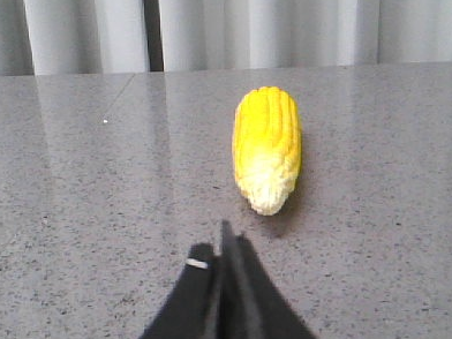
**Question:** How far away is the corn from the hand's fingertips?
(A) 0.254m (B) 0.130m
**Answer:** A

